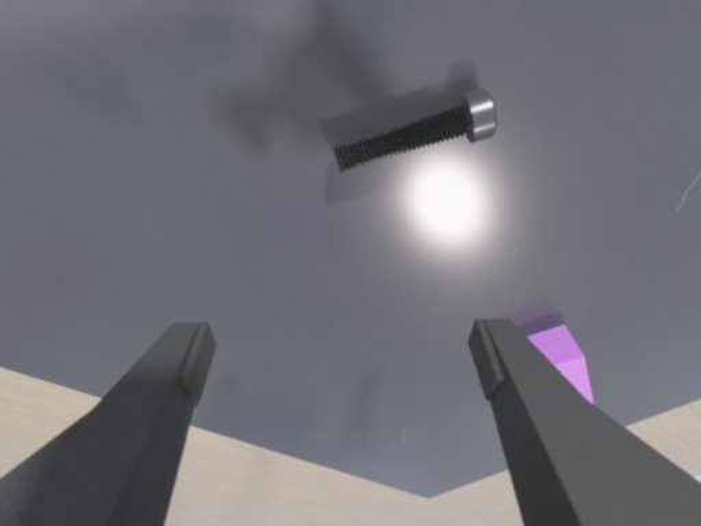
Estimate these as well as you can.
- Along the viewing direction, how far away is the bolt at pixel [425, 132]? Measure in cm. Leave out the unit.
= 12.0
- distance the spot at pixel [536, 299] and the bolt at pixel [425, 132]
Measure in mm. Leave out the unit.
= 119
